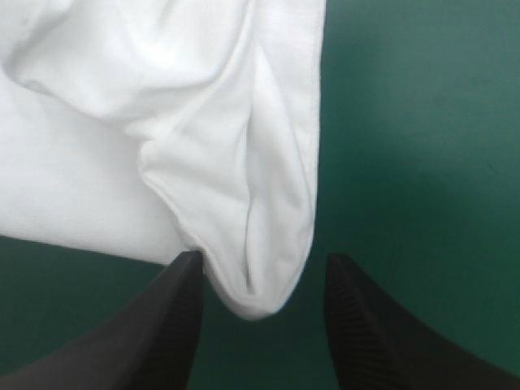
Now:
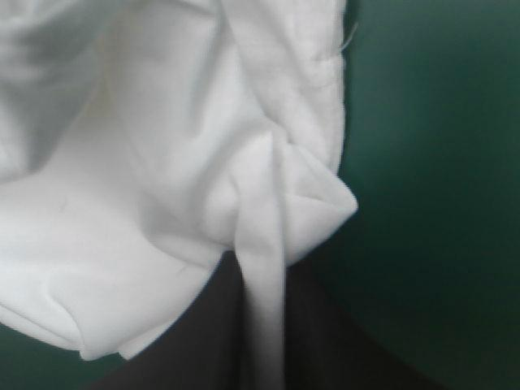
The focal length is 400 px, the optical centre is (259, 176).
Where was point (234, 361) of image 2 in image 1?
on the gripper
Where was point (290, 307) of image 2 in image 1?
on the gripper
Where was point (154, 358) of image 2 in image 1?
on the gripper
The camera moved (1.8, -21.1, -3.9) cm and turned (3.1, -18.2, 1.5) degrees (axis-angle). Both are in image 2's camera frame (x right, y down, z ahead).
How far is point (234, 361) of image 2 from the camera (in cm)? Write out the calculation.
Same point in image 1: it moves with the camera, so can't triangulate
Estimated depth ≈ 8.8 cm
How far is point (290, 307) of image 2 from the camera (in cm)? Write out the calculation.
Same point in image 1: it moves with the camera, so can't triangulate
Estimated depth ≈ 9.4 cm
